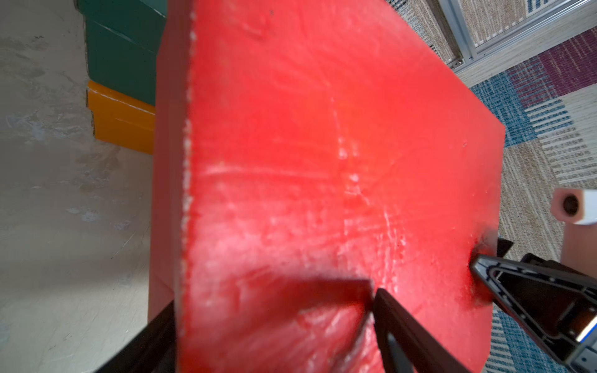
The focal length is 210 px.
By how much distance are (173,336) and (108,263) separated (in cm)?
28.2

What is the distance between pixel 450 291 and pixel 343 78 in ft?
0.537

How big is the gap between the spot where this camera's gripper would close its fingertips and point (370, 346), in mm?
43

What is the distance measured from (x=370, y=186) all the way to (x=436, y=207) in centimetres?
7.7

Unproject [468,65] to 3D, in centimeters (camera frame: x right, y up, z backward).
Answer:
(57.9, 34.7, -66.9)

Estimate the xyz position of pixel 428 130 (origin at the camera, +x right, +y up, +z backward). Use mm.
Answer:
(87, 30, -129)

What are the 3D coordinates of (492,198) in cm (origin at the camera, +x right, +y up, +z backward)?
(20.8, -1.7, -21.2)

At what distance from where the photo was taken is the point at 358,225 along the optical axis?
0.089 meters

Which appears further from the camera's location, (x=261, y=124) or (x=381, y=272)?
(x=381, y=272)

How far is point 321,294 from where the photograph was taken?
7.9 cm

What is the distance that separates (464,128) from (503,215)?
2.078 ft

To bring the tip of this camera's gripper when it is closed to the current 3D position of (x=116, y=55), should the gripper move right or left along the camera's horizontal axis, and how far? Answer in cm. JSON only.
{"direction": "left", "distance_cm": 15.1}

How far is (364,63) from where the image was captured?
0.292ft

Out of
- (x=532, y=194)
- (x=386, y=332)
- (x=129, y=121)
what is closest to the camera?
(x=386, y=332)

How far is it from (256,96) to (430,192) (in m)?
0.126

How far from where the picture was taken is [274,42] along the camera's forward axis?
62 mm

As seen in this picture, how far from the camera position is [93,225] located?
0.882 ft

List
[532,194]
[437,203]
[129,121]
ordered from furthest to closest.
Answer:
[532,194]
[129,121]
[437,203]

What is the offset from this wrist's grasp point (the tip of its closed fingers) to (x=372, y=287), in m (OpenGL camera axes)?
(0.039, 0.005, -0.001)

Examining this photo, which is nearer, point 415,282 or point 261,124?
point 261,124

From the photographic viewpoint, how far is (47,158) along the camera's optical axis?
259mm

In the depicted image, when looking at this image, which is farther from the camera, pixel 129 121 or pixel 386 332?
pixel 129 121

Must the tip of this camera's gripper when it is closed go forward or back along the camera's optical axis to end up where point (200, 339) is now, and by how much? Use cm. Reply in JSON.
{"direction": "back", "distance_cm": 3.9}

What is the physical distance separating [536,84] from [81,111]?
100.1cm

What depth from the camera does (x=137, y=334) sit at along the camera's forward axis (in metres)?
0.066

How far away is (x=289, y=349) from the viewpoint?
0.071 meters

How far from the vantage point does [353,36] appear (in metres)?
0.085
